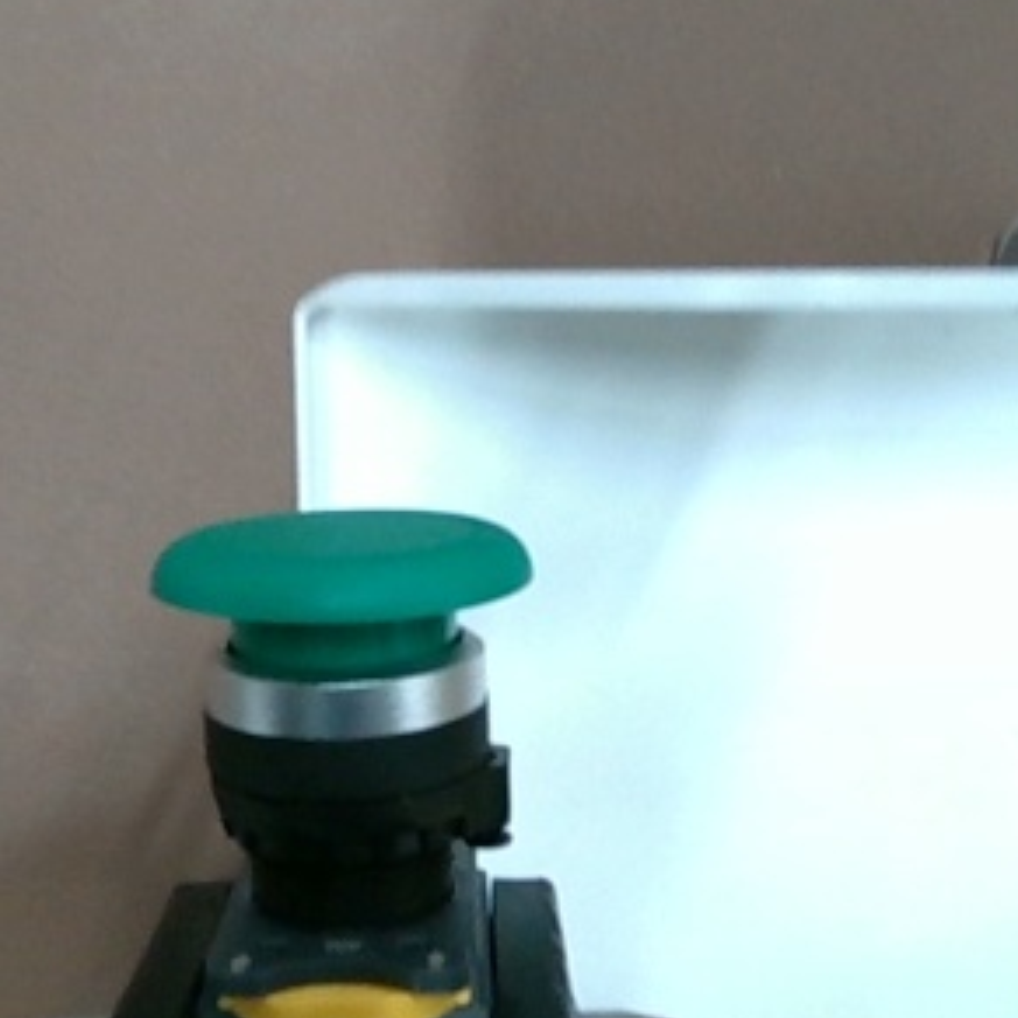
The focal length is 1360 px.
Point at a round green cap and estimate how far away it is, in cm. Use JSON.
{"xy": [337, 596], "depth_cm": 12.2}
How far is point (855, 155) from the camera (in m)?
0.31
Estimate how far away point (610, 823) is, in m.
0.25
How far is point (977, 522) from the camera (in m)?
0.24
